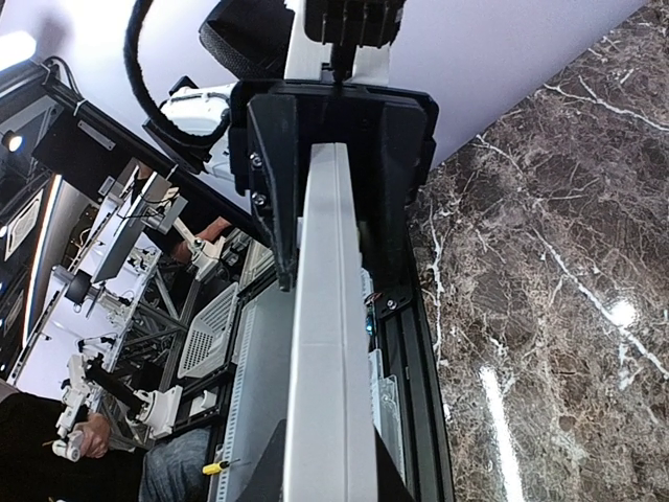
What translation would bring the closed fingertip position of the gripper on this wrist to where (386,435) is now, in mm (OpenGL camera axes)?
(75, -173, -303)

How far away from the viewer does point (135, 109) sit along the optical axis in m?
0.61

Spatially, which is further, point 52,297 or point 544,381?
point 52,297

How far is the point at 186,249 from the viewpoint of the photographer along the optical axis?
4.488ft

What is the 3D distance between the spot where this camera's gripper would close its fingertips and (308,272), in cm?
4.9

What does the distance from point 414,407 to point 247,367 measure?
465 mm

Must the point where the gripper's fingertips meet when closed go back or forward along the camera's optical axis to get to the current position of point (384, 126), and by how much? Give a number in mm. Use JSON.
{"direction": "forward", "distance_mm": 43}

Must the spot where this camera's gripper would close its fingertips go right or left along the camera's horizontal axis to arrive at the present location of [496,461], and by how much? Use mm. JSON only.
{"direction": "right", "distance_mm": 166}

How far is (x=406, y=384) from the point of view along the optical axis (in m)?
0.43

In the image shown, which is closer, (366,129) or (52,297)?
(366,129)

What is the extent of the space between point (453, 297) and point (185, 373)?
98.0 cm

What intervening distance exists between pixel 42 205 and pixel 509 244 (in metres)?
5.37

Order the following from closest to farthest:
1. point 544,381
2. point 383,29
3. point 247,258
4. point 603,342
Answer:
point 383,29
point 603,342
point 544,381
point 247,258

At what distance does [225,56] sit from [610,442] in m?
0.44

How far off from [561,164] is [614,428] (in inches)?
13.28

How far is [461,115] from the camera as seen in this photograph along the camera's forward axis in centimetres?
58.8

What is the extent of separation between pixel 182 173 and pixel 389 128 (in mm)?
663

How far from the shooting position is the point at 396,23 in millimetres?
122

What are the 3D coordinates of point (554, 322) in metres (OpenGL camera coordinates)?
(0.238, -0.073, -0.314)

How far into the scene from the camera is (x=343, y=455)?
0.05m

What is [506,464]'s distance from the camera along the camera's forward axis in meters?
0.27

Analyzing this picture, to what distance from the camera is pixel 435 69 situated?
0.54 meters

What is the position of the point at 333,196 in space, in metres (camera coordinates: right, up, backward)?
(0.003, 0.017, -0.106)

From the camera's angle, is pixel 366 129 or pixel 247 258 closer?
pixel 366 129

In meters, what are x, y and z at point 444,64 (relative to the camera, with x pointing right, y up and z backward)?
(0.205, 0.320, -0.532)

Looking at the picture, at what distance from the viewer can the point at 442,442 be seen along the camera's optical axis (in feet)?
0.27

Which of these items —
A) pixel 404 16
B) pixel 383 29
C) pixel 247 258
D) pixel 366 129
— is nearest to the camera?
pixel 383 29
